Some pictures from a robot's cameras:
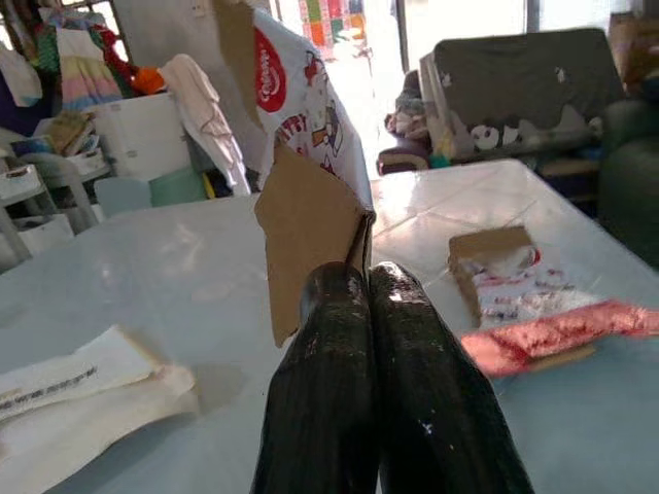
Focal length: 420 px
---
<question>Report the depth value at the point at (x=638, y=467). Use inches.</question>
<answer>7</answer>
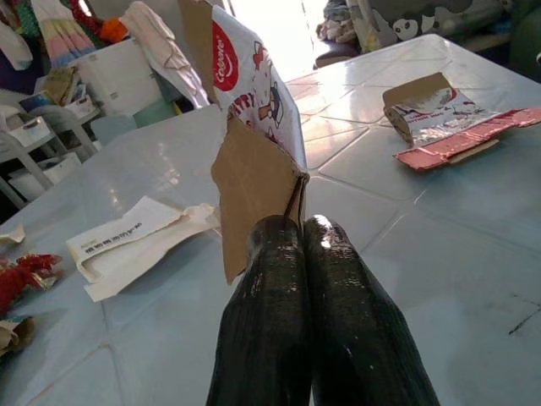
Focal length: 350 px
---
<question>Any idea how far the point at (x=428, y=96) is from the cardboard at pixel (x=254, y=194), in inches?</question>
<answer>13</answer>
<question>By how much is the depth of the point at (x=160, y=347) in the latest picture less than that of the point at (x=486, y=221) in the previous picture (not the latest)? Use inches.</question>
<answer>10</answer>
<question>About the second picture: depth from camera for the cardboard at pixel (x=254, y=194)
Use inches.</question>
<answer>6</answer>
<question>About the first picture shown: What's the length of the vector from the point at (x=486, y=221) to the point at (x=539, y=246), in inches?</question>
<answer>3</answer>
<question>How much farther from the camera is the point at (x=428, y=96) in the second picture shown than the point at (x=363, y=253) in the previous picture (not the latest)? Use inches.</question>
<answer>11</answer>
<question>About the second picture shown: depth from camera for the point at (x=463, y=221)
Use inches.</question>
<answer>9</answer>
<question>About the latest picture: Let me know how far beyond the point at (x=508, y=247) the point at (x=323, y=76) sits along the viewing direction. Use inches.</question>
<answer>19</answer>
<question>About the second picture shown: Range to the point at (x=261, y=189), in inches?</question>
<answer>5</answer>
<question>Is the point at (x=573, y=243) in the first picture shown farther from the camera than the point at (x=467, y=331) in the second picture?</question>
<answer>Yes</answer>
